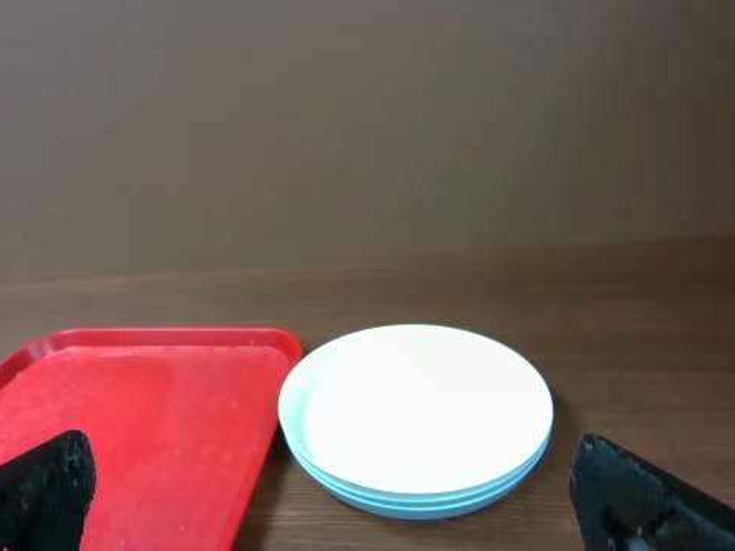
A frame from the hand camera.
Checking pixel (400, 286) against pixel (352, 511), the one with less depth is pixel (352, 511).
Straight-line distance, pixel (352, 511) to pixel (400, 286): 11.5 inches.
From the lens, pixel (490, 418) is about 13.7 inches away.
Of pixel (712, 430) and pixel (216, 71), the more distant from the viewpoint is pixel (216, 71).
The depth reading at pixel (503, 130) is 22.2 inches.
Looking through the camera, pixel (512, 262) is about 23.0 inches away.
